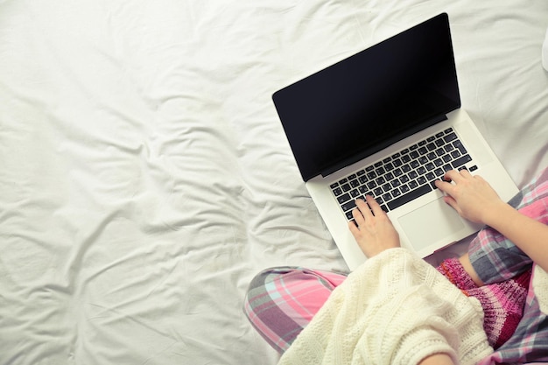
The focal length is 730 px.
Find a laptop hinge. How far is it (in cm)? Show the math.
Position in the image: (382, 145)
Opposite edges: (321, 174), (446, 115)
Size in pixels = sqrt((446 - 321)**2 + (174 - 115)**2) = 138 px
True size ~ 26.4 cm
Depth = focal length * true size / size in pixels = 730 * 26.4 / 138 = 139.7 cm
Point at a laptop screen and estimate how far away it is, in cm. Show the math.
Position in the image: (370, 99)
Opposite edges: (290, 144), (453, 53)
Size in pixels = sqrt((453 - 290)**2 + (144 - 53)**2) = 187 px
True size ~ 34.2 cm
Depth = focal length * true size / size in pixels = 730 * 34.2 / 187 = 133.5 cm
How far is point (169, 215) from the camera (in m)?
1.502
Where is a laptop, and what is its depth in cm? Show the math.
Position in the image: (388, 139)
Opposite edges: (360, 52), (428, 255)
Size in pixels = sqrt((428 - 360)**2 + (255 - 52)**2) = 214 px
True size ~ 40.5 cm
Depth = focal length * true size / size in pixels = 730 * 40.5 / 214 = 138.2 cm
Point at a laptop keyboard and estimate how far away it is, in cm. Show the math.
Position in the image: (404, 173)
Opposite edges: (338, 200), (464, 147)
Size in pixels = sqrt((464 - 338)**2 + (200 - 147)**2) = 137 px
True size ~ 26.2 cm
Depth = focal length * true size / size in pixels = 730 * 26.2 / 137 = 139.6 cm
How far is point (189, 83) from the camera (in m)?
1.598
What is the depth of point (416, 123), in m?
1.404
